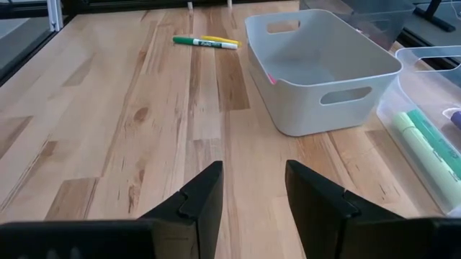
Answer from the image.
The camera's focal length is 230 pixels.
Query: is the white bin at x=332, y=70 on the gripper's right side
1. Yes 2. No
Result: 1.
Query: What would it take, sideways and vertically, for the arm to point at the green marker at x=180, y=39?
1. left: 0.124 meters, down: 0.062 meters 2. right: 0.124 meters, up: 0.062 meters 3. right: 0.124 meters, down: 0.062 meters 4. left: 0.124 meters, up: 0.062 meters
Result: 4.
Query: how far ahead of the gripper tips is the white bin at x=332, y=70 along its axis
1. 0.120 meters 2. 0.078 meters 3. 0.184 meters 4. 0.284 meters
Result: 4.
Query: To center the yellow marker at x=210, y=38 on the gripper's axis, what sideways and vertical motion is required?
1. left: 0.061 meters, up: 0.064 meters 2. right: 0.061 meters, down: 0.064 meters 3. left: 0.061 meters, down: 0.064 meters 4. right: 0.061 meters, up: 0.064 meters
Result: 1.
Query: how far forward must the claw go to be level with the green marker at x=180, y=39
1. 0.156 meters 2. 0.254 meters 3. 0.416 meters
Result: 3.
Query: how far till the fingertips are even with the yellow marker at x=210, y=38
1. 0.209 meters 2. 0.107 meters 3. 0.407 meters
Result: 3.
